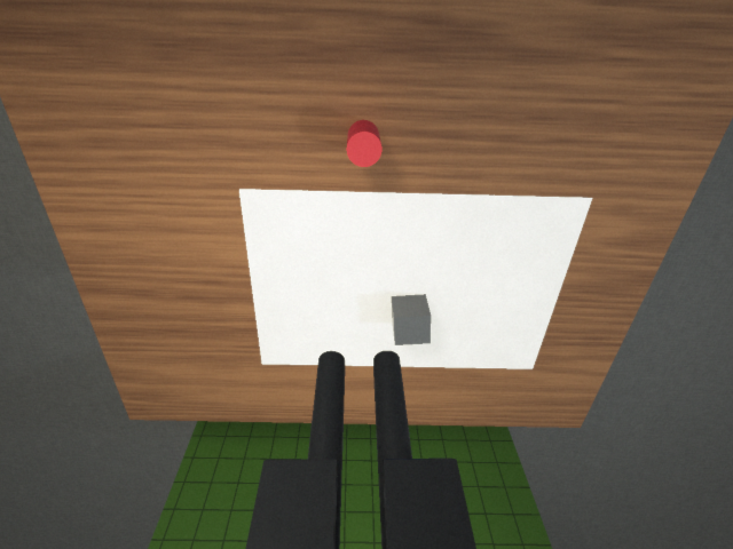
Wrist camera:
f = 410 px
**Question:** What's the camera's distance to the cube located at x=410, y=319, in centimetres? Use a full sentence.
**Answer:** From the lens, the cube located at x=410, y=319 is about 49.4 centimetres away.

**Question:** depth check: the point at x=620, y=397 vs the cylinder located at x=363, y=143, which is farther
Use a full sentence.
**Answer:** Of the pair the point at x=620, y=397 and the cylinder located at x=363, y=143, the one farther out is the point at x=620, y=397.

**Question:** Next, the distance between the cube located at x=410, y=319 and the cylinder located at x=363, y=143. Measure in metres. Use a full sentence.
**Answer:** Measured point to point, the cube located at x=410, y=319 and the cylinder located at x=363, y=143 are 0.216 metres apart.

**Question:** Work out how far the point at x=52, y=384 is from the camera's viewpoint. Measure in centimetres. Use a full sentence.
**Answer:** Measured from the camera, the point at x=52, y=384 is 149.6 centimetres away.

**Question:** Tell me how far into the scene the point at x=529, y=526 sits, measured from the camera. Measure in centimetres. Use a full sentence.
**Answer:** The point at x=529, y=526 lies at roughly 81.3 centimetres from the camera.

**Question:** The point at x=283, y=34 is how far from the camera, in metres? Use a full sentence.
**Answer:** The estimated depth of the point at x=283, y=34 from the camera is 0.373 metres.

